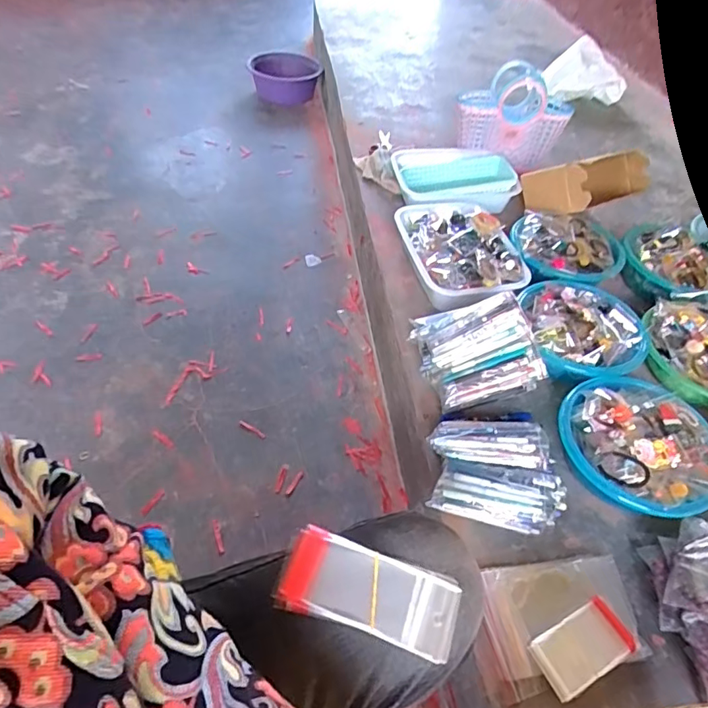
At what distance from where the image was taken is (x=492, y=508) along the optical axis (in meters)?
0.691

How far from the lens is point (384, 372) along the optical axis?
3.327 ft

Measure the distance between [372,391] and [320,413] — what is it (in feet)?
0.398

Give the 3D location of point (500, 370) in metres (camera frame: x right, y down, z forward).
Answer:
(0.226, 0.026, 0.789)

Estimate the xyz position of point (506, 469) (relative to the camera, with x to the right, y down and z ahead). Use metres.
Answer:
(0.212, 0.161, 0.713)

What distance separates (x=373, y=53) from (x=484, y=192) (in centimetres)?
88.1

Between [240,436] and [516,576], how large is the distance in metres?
0.560

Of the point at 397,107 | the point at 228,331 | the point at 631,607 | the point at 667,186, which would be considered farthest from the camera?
the point at 397,107

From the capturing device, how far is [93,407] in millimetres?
1011

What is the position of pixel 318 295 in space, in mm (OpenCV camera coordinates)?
(-88, -144, 1257)

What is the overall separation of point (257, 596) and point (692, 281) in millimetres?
997

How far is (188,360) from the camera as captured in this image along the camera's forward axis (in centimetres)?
110.4

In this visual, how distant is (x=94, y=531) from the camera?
0.304 metres

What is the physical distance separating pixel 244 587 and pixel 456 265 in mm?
709

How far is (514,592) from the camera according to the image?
0.648 meters

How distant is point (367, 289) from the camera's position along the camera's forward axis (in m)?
1.161

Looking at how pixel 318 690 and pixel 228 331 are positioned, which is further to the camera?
pixel 228 331

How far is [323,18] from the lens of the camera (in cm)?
179.3

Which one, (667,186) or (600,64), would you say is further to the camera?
(600,64)

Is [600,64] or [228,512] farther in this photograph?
[600,64]

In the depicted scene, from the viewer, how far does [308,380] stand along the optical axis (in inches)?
43.38

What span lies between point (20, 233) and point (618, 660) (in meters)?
1.595

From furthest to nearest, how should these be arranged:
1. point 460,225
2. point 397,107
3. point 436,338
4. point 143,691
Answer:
point 397,107, point 460,225, point 436,338, point 143,691
